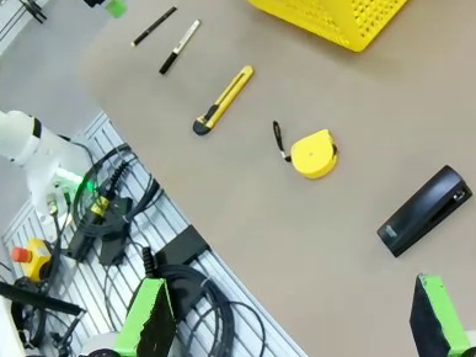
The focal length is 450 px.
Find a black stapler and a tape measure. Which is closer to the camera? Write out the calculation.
Black stapler: at (445, 191), depth ≈ 46.4 cm
Tape measure: at (314, 154), depth ≈ 59.1 cm
Depths: 46.4 < 59.1
Closer: black stapler
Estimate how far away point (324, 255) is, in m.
0.54
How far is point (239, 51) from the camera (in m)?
0.80
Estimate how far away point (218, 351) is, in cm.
67.9
